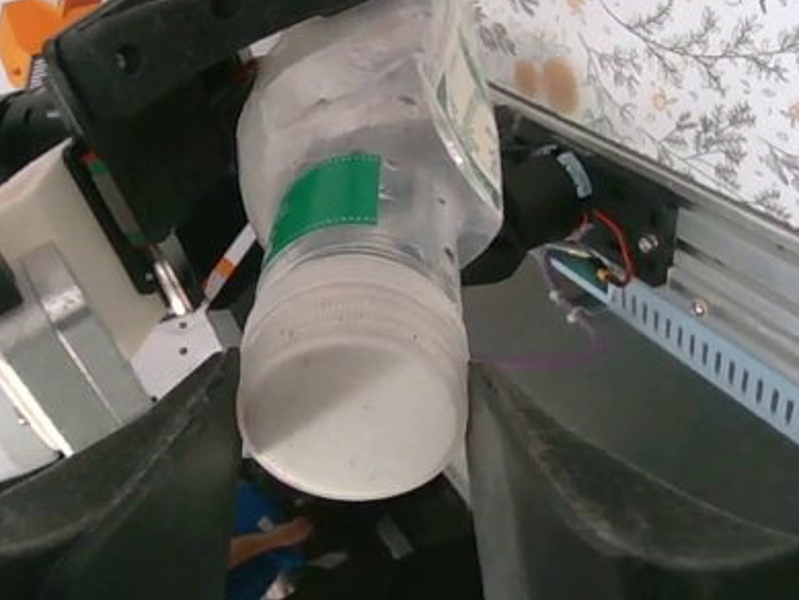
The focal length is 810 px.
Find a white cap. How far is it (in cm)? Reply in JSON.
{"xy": [350, 420], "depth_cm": 13.3}
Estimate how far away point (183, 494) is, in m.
0.10
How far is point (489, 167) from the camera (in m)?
0.20
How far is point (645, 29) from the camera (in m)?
0.47
